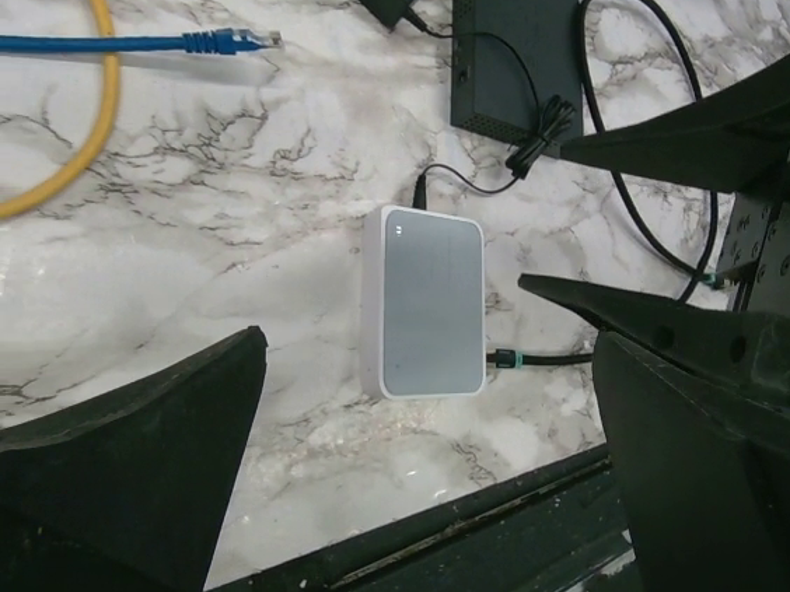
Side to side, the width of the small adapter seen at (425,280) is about 0.072 m.
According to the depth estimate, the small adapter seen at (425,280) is 0.302 m from the camera.
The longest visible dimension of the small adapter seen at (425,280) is 0.101 m.
